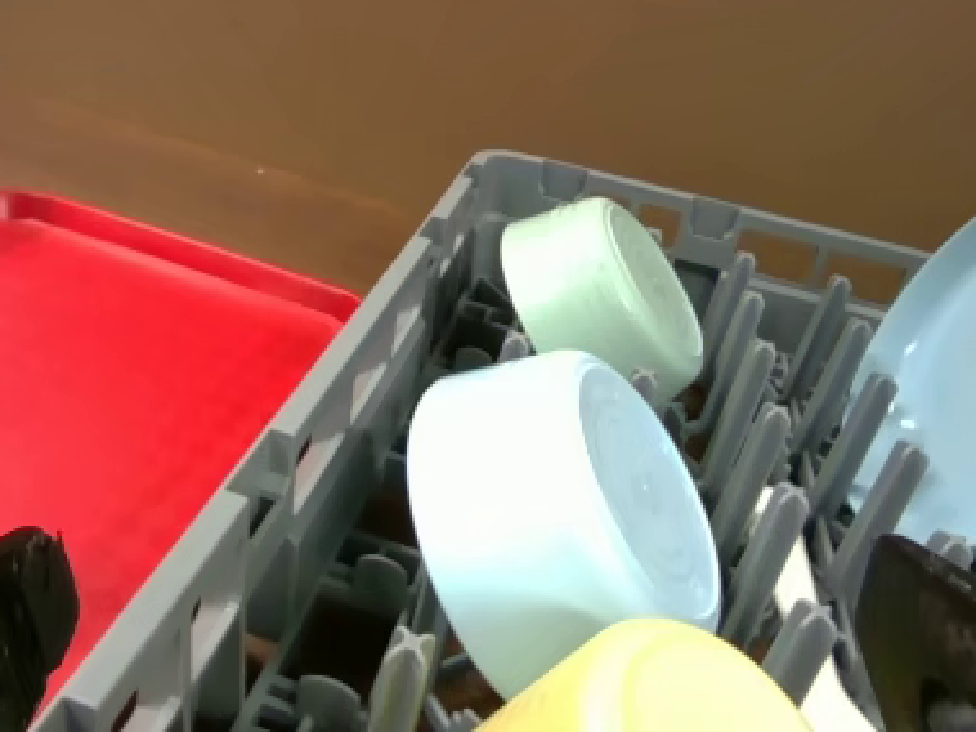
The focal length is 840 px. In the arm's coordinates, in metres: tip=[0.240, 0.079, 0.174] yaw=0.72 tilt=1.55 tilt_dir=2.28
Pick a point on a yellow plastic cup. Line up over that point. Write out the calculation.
Yellow plastic cup: at (657, 679)
Where the gripper would land: below the picture
Error right in the picture ≈ 0.049 m
Error up in the picture ≈ 0.038 m
Picture right, in the arm's axes = (cos(yaw), sin(yaw)) = (cos(0.72), sin(0.72)) = (0.752, 0.659)
Picture up, in the arm's axes = (-sin(yaw), cos(yaw)) = (-0.659, 0.752)
Move = error right × picture right + error up × picture up = 0.049 × (0.752, 0.659) + 0.038 × (-0.659, 0.752) = (0.012, 0.061) m
Goal = tip + move = (0.240, 0.079) + (0.012, 0.061) = (0.252, 0.140) m
Length of the move = √(0.012² + 0.061²) = 0.062 m
Lined up already (within 0.02 m)? 0.062 ≥ 0.02, so no
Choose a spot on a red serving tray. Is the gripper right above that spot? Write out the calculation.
Red serving tray: at (11, 362)
Where the gripper would land: below the picture
Error right in the picture ≈ -0.191 m
Error up in the picture ≈ 0.278 m
Picture right, in the arm's axes = (cos(yaw), sin(yaw)) = (cos(0.72), sin(0.72)) = (0.752, 0.659)
Picture up, in the arm's axes = (-sin(yaw), cos(yaw)) = (-0.659, 0.752)
Move = error right × picture right + error up × picture up = -0.191 × (0.752, 0.659) + 0.278 × (-0.659, 0.752) = (-0.327, 0.083) m
Goal = tip + move = (0.240, 0.079) + (-0.327, 0.083) = (-0.087, 0.162) m
Length of the move = √((-0.327)² + 0.083²) = 0.337 m
Lined up (within 0.02 m)? 0.337 ≥ 0.02, so no
